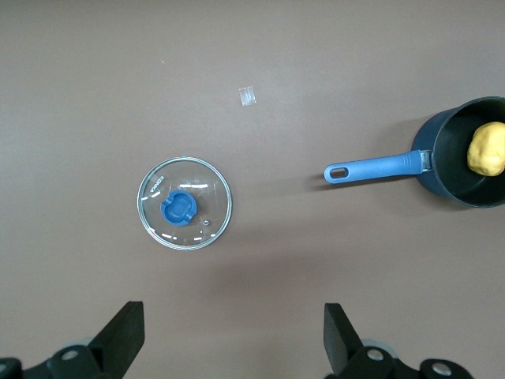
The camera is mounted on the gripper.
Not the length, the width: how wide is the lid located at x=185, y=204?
Edge to edge, the lid located at x=185, y=204 spans 0.172 metres.
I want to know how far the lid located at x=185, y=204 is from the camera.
The camera sees the lid located at x=185, y=204 at a depth of 0.515 metres.
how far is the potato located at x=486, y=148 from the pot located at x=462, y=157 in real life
Measured point to point, the pot located at x=462, y=157 and the potato located at x=486, y=148 are 0.048 metres apart.
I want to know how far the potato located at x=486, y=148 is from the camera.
The potato located at x=486, y=148 sits 0.491 metres from the camera.
